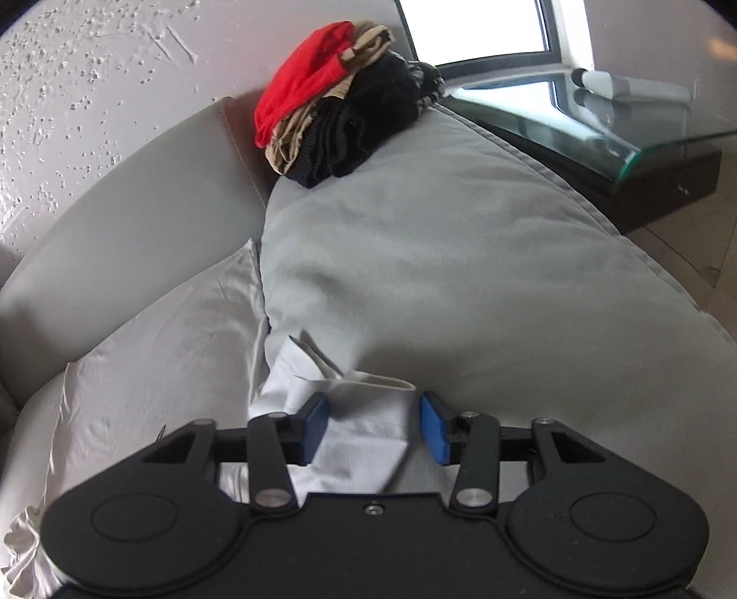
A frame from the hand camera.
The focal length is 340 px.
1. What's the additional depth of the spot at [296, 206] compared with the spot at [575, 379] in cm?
24.2
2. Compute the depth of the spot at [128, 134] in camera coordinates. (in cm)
46.4
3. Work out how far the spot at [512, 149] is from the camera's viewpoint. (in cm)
28.1
